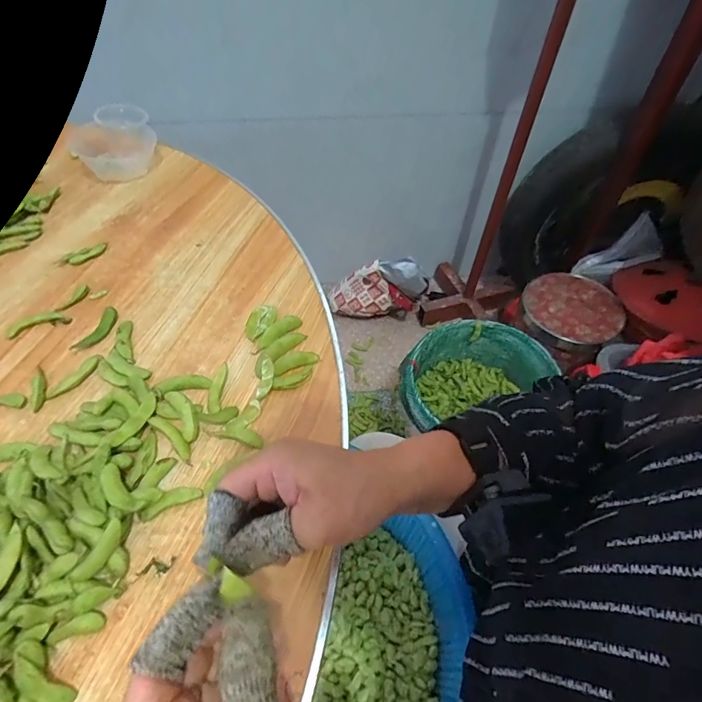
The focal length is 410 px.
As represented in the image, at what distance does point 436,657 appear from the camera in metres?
0.416

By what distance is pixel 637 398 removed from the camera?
272 millimetres

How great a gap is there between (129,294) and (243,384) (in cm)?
18.0

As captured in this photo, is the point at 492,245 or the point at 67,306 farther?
the point at 492,245

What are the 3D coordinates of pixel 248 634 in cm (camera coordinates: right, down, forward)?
(-4.4, 12.0, 17.5)

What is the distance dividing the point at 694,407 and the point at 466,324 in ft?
2.327

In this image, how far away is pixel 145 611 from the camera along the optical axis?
271 mm

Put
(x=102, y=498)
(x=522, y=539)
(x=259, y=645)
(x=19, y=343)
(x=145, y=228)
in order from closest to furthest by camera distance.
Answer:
1. (x=259, y=645)
2. (x=522, y=539)
3. (x=102, y=498)
4. (x=19, y=343)
5. (x=145, y=228)

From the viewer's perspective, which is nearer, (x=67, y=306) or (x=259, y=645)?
(x=259, y=645)

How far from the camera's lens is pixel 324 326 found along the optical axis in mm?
417

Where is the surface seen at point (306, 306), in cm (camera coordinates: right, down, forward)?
(-4.6, -4.6, 43.0)

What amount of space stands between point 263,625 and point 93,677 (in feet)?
0.511

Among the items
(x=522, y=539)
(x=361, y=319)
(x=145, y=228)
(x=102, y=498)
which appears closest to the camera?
(x=522, y=539)

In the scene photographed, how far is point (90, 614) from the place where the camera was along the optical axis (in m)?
0.261

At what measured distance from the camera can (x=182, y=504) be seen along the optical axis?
1.003 feet

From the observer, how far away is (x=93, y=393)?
0.367m

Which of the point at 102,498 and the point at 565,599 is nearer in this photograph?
the point at 565,599

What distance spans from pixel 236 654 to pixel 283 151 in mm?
1732

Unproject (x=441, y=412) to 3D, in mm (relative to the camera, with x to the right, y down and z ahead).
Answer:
(197, 134, 892)

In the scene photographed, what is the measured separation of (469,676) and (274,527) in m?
0.196

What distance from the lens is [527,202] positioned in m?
1.278

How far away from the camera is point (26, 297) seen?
1.438 ft

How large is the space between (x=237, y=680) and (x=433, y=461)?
0.479ft
